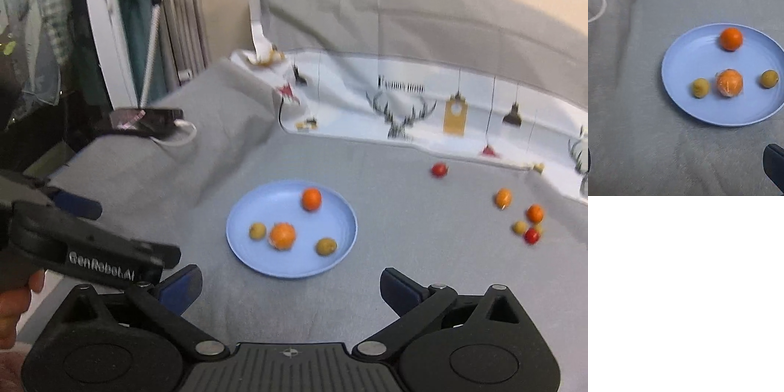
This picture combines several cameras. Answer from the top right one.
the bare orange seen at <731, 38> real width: 3.9 cm
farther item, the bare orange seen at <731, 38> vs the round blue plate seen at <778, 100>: The bare orange
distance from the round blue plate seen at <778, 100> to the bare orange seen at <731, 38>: 12.4 cm
